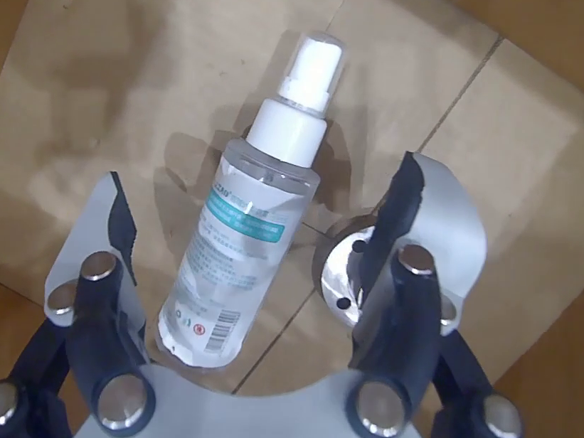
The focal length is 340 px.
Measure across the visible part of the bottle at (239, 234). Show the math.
Real size ≈ 13.6 cm
Edge pixels: (180, 361), (332, 38)
Size in pixels = √((332 - 180)² + (361 - 38)²) = 357 px
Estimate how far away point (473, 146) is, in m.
0.144
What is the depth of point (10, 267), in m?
0.172
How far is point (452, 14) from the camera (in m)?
0.133
